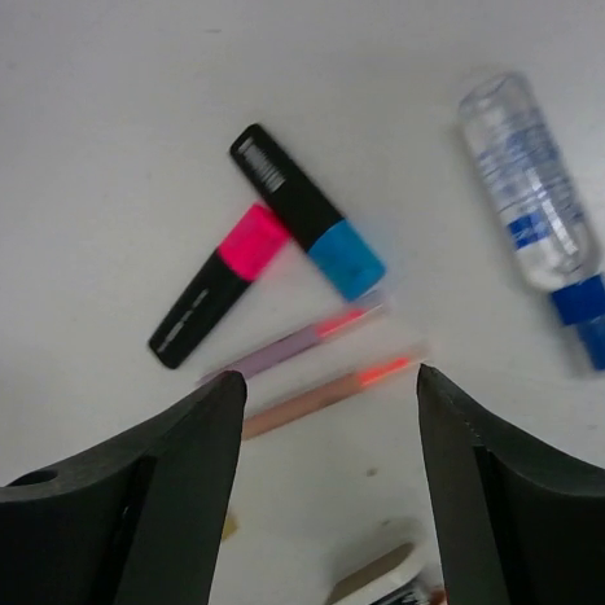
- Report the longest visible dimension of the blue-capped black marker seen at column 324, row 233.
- My estimate is 10.5 centimeters.
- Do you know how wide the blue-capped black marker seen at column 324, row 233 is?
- About 2.4 centimeters across.
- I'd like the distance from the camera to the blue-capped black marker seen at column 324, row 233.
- About 24.6 centimeters from the camera.
